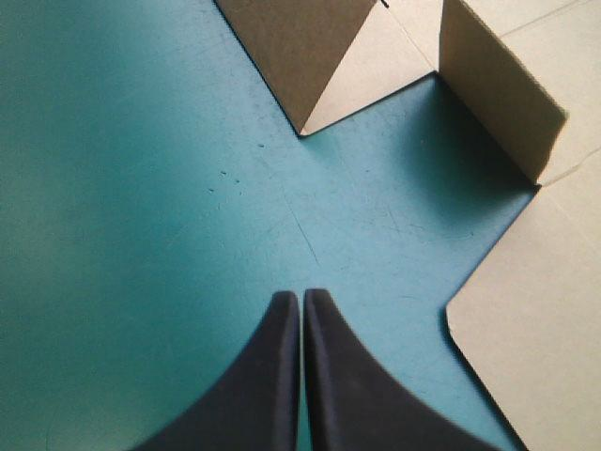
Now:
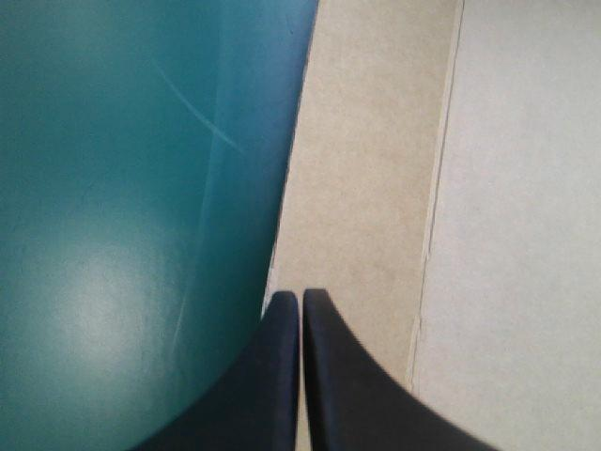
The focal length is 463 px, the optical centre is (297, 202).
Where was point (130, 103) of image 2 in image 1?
out of view
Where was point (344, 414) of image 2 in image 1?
on the gripper
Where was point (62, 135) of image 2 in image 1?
out of view
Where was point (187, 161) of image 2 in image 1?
out of view
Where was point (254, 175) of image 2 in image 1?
out of view
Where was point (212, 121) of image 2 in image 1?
out of view
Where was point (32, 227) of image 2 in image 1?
out of view
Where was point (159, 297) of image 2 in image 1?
out of view
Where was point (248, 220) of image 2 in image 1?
out of view
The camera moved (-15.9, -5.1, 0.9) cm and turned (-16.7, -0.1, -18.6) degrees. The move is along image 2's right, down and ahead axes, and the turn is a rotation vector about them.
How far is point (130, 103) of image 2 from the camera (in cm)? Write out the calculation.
Same point in image 1: out of view, so can't triangulate
Estimated depth ≈ 24.7 cm
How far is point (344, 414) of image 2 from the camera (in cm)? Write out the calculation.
Same point in image 1: it moves with the camera, so can't triangulate
Estimated depth ≈ 6.6 cm
